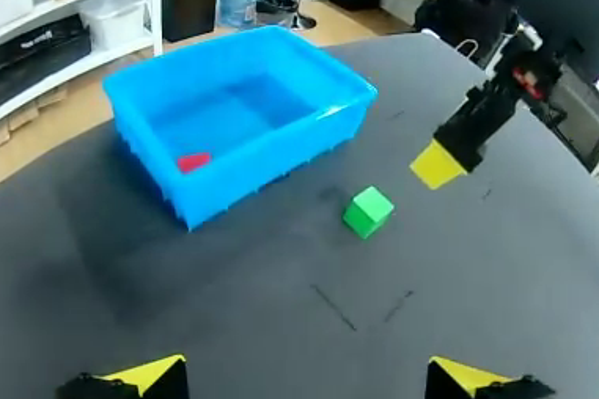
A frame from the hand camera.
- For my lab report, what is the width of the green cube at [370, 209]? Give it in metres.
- 0.041 metres
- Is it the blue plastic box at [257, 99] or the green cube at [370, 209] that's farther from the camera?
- The blue plastic box is farther.
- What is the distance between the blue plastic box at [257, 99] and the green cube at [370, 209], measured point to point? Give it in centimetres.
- Looks like 19.7 centimetres.
